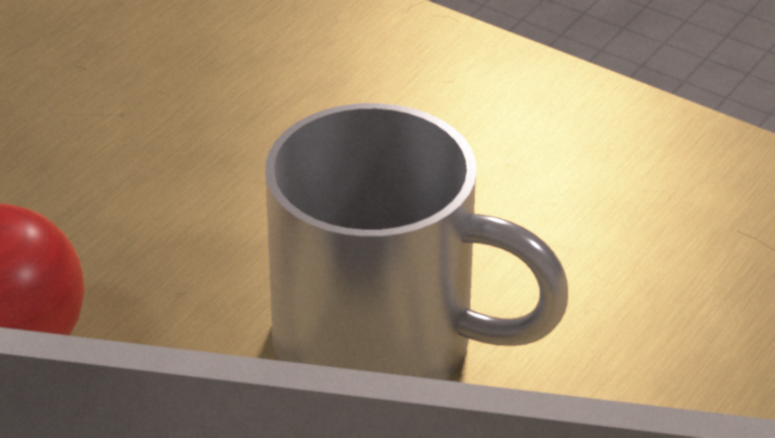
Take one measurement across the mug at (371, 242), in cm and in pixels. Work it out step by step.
Actual span ≈ 9.0 cm
Edges: (269, 247), (536, 235)
Span in the image = √((536 − 269)² + (247 − 235)²) = 267 px
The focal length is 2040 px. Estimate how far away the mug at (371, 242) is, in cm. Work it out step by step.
Distance from the camera = focal length × actual span / span in the image = 2040 × 9.0 / 267 = 68.8 cm
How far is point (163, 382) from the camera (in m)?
0.61
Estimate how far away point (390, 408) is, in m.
0.60
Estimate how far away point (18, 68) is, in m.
0.85
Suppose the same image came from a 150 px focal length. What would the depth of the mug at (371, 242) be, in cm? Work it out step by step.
Distance from the camera = focal length × actual span / span in the image = 150 × 9.0 / 267 = 5.1 cm
